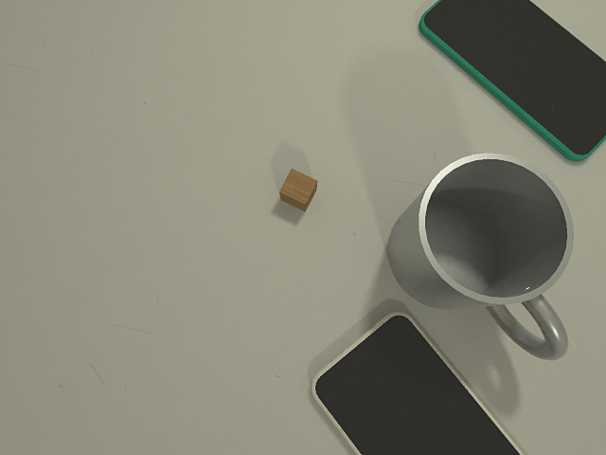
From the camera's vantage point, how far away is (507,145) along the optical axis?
0.982 ft

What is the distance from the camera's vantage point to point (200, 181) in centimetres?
29.4

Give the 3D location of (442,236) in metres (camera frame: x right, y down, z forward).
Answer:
(0.088, 0.006, 0.282)

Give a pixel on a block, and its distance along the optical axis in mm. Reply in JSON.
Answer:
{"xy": [298, 190], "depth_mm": 272}

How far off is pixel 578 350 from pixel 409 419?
0.368 feet

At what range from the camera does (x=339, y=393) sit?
0.259m

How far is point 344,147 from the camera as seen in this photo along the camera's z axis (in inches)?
11.77

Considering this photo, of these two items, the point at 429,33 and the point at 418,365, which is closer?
the point at 418,365

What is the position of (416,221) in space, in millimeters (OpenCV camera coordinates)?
(54, -3, 213)

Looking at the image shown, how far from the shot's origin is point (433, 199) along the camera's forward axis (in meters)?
0.281

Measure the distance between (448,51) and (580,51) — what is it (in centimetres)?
8.9

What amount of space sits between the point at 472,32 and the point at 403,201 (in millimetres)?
127

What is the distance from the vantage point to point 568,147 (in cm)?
29.0

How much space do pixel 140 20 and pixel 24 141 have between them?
0.379 feet

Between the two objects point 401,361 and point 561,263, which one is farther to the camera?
point 401,361

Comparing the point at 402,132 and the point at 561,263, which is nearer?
the point at 561,263

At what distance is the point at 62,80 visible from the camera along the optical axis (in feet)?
1.015

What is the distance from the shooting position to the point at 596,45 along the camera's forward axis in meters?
0.315
